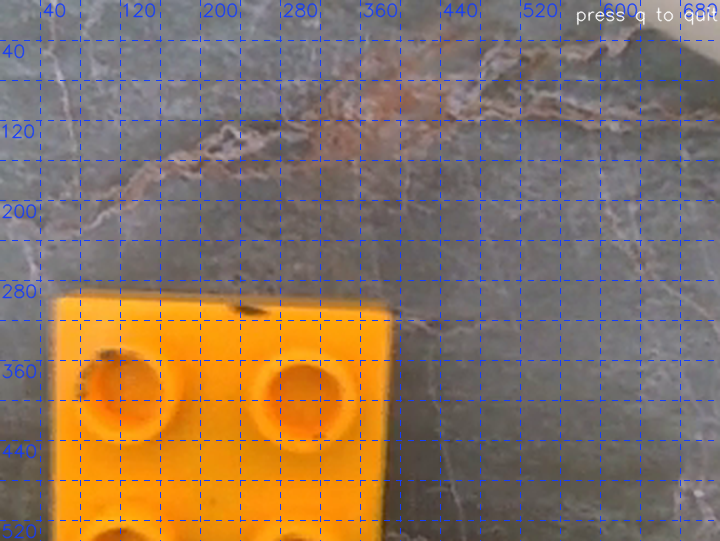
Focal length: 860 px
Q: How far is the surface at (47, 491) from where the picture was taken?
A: Approximately 8.9 cm.
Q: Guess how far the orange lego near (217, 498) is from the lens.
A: Approximately 7.8 cm.
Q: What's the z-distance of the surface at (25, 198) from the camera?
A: Approximately 8.7 cm.
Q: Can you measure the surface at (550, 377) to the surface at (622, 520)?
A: Approximately 1.8 cm.
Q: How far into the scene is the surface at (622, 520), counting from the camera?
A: Approximately 9.2 cm.
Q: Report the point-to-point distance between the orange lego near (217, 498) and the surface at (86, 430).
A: Approximately 1.4 cm.
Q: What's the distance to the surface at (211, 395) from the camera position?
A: Approximately 7.7 cm.
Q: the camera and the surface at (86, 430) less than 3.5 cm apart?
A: No.
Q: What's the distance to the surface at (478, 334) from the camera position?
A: Approximately 9.0 cm.
